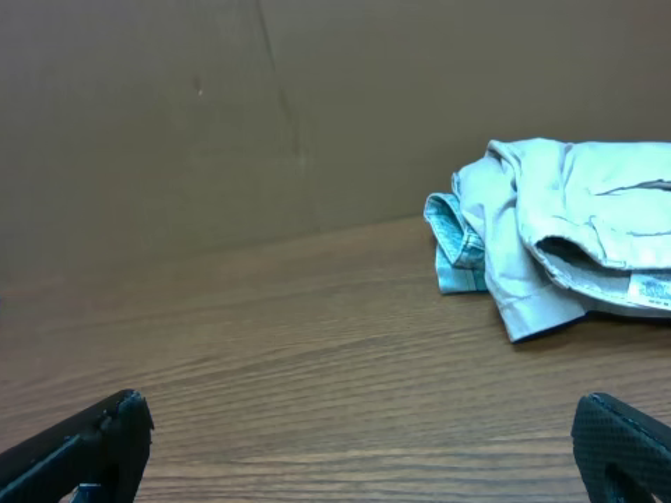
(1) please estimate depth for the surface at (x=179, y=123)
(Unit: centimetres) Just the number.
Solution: 59
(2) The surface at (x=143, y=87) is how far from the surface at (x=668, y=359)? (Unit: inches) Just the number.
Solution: 24
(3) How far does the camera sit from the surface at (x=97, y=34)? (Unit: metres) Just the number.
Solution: 0.53
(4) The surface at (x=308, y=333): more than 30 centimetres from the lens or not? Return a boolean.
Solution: true
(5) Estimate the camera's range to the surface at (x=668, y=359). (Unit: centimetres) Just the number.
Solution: 31
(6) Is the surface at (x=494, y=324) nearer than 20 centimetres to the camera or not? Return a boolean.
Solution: false
